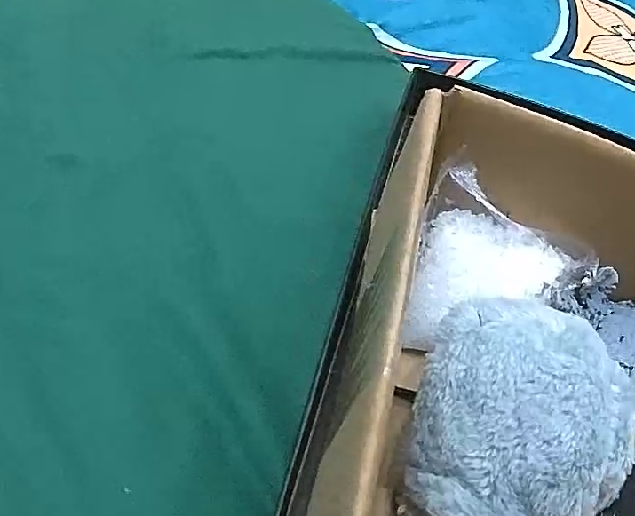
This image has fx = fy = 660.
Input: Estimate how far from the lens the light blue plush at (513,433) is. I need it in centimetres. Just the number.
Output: 18.0
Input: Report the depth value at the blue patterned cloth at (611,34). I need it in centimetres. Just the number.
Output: 52.5
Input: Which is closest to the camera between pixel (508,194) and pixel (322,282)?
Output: pixel (508,194)
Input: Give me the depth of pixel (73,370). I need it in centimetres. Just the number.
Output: 26.2
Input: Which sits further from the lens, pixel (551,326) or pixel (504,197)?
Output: pixel (504,197)
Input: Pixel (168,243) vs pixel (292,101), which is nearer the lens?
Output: pixel (168,243)
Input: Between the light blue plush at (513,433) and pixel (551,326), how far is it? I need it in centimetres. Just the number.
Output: 3.8
